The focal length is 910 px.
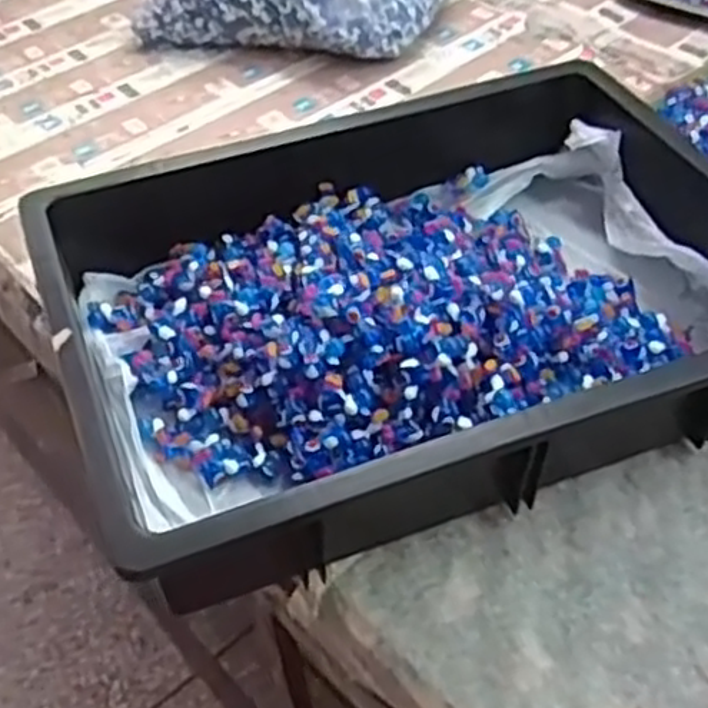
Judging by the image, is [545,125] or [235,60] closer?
[545,125]

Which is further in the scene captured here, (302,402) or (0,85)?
(0,85)

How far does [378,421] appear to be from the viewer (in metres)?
0.543

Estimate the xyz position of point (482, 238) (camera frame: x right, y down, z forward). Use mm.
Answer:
(93, -85, 669)

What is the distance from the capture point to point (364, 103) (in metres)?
0.866

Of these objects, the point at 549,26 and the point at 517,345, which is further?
the point at 549,26

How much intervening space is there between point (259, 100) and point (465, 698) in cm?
59.8

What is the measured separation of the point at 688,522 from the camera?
0.544 metres

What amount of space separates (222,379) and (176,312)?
0.209ft

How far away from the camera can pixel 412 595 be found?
0.505m

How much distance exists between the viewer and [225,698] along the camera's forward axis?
1143 mm

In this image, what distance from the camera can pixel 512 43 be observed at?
3.053 ft

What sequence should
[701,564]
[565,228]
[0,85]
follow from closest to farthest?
[701,564]
[565,228]
[0,85]

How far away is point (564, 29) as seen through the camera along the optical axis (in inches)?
37.30

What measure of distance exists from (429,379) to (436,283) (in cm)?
6.6

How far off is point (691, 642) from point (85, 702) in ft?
3.258

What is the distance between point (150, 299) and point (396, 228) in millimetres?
199

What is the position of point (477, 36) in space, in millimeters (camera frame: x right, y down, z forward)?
(127, -330, 950)

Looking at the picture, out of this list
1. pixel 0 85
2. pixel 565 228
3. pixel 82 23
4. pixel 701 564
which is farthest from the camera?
pixel 82 23

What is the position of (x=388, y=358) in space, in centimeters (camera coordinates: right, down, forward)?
(2.0, 0.2, 55.0)

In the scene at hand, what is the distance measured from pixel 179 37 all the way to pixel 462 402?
1.865 feet

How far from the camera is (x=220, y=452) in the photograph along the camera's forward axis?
21.73 inches

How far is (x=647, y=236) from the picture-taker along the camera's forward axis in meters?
0.659
